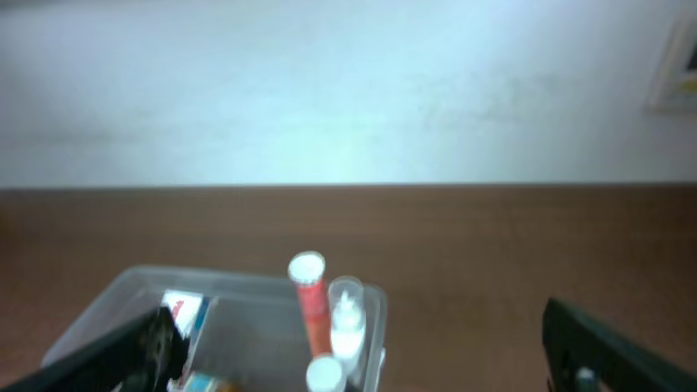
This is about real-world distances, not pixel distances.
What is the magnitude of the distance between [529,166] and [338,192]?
0.35m

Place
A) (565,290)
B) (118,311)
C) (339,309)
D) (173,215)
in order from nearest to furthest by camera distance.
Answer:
(339,309)
(118,311)
(565,290)
(173,215)

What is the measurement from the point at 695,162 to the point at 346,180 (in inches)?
23.15

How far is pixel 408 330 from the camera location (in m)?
0.42

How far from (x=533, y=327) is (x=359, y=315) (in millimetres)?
232

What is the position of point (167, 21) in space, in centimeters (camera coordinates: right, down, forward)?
(-30.0, -29.2, 58.9)

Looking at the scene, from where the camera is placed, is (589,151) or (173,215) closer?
(589,151)

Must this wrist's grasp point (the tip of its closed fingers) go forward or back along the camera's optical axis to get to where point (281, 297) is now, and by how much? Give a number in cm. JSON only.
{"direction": "forward", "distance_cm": 29.6}

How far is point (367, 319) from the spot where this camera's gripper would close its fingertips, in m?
0.27

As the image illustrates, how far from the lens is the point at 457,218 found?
0.58 metres

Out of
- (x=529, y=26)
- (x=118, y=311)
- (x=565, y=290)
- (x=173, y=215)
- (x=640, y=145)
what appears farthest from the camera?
(x=173, y=215)

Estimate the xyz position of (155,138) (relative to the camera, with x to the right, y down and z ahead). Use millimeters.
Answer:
(-394, -116, 727)

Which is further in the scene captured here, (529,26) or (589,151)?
(589,151)

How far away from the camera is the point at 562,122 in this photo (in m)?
0.58

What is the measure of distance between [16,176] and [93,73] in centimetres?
41.9

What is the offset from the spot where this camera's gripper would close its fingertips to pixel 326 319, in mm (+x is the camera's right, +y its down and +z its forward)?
(-19, 91, 262)

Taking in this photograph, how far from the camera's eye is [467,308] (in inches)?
17.20

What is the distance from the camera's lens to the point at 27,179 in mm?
855

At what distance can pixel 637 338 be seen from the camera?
1.251 ft

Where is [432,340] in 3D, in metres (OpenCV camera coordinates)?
(0.101, 0.169, 0.408)

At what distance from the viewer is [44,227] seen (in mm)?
707

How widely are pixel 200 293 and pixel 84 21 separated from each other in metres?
0.54

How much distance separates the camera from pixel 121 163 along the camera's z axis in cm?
78.0

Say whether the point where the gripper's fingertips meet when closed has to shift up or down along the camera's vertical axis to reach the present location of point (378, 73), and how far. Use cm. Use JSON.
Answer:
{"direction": "up", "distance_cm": 23.5}

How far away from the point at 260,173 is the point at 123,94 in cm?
30.1

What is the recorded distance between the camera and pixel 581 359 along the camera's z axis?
7.8cm

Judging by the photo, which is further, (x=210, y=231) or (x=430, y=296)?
(x=210, y=231)
